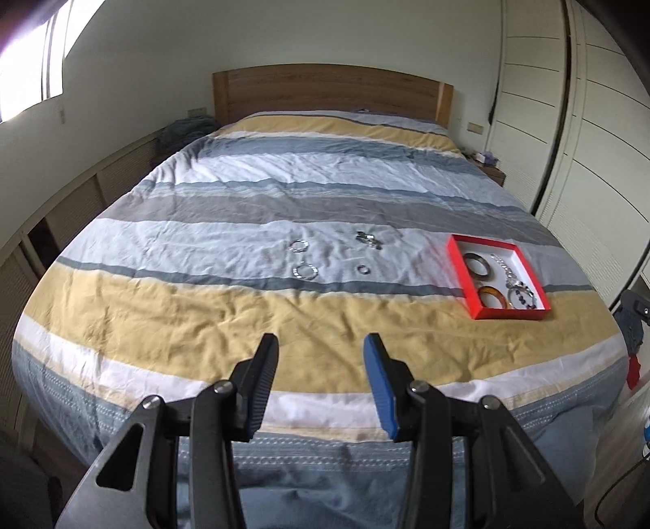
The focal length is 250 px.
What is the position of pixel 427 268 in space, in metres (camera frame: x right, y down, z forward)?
(0.210, -0.011, 0.463)

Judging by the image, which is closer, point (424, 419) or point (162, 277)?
point (424, 419)

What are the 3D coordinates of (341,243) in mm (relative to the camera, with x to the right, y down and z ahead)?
(39, -61, 499)

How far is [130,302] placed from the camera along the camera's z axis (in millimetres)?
350

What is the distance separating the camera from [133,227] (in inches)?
20.07

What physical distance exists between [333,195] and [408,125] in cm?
119.4

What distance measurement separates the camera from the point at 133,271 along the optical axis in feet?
1.318

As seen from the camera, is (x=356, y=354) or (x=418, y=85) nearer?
(x=356, y=354)

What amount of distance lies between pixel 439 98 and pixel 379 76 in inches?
20.12

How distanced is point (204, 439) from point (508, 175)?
2282 mm

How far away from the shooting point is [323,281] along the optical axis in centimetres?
42.6

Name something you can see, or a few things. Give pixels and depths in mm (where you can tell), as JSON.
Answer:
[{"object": "striped duvet", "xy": [284, 191], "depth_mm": 677}, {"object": "dark bangle", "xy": [477, 265]}, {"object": "wooden headboard", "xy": [325, 92], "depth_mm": 1474}, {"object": "amber bangle", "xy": [492, 297]}, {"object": "small dark ring", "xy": [362, 269]}]

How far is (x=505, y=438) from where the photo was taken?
46mm

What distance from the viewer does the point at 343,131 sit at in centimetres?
129.7

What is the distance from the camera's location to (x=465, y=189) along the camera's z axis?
0.833m

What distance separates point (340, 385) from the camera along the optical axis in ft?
0.942

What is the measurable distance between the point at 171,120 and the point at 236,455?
2.261 m

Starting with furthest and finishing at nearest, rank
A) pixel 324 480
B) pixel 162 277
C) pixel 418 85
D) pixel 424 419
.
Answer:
pixel 418 85
pixel 162 277
pixel 324 480
pixel 424 419
